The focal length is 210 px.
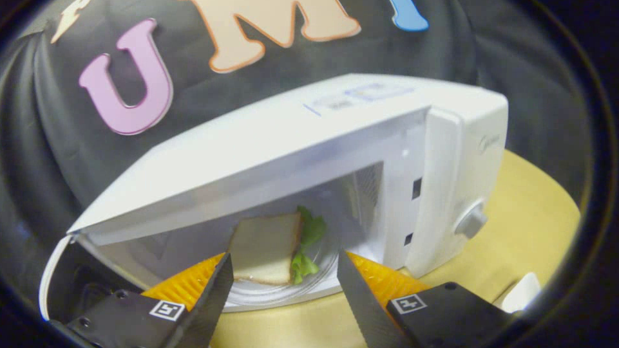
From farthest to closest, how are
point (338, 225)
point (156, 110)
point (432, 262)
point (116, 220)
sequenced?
point (156, 110), point (338, 225), point (432, 262), point (116, 220)

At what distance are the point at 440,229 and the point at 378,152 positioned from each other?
0.363 feet

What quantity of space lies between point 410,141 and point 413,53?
19.24 inches

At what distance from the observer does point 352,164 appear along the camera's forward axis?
110 mm

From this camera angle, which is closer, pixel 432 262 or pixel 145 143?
pixel 432 262

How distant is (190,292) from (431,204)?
18.0 cm

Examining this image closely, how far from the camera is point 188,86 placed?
339 mm

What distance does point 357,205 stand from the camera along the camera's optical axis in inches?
9.34

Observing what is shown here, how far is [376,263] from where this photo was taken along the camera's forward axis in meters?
0.120

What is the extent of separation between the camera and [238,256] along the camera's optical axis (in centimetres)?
23.2

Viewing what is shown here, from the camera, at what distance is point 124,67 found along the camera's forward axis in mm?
259

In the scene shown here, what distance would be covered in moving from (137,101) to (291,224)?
0.456 meters

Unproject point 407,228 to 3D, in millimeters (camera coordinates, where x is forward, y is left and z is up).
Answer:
(175, -96, -59)

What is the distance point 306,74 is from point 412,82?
266 mm

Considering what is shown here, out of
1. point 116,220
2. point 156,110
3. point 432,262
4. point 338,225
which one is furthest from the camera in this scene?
point 156,110

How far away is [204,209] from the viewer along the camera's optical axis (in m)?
0.102

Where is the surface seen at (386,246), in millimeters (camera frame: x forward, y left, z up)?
(188, -81, -83)

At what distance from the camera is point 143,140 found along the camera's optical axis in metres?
0.366

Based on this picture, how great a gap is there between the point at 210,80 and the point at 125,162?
0.335 m

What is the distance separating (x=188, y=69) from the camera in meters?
0.319

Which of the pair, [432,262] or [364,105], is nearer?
[364,105]

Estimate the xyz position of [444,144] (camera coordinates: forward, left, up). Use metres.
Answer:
(0.109, -0.087, 0.020)
